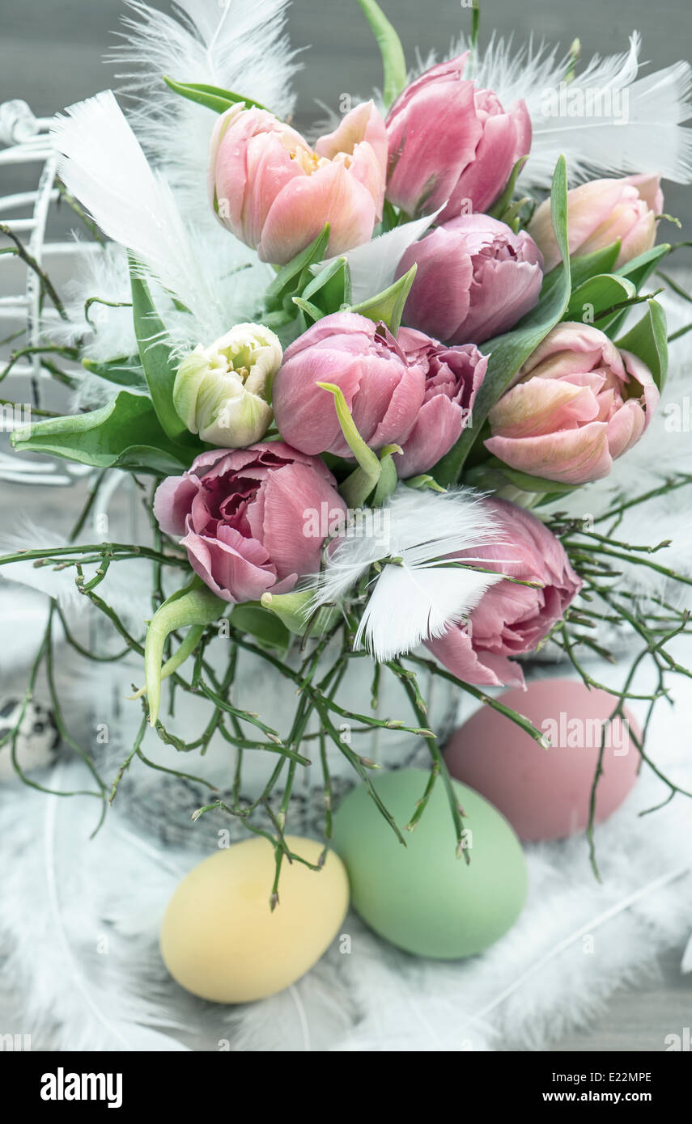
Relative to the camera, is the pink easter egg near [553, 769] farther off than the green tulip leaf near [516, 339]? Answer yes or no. Yes.
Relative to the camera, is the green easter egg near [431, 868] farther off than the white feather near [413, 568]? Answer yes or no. Yes.
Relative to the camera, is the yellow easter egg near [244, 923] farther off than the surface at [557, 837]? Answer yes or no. No.
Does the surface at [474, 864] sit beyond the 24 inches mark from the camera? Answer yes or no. No.
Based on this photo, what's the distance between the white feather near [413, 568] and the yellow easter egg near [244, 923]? 12.6 centimetres.
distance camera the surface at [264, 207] 29.5 centimetres.
